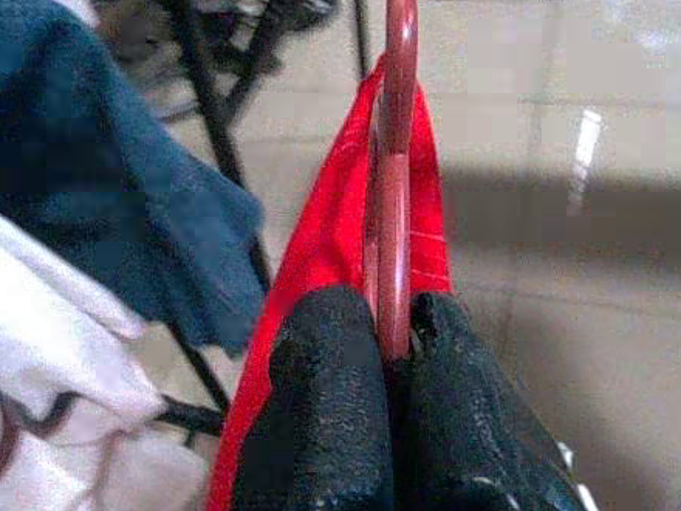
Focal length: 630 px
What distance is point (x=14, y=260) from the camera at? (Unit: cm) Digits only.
36
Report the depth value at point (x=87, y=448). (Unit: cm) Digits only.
46
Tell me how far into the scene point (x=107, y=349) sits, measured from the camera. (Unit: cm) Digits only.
41
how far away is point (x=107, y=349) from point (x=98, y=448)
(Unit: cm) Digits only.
11
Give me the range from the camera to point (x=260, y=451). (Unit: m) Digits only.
0.07
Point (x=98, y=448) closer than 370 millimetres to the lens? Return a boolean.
false
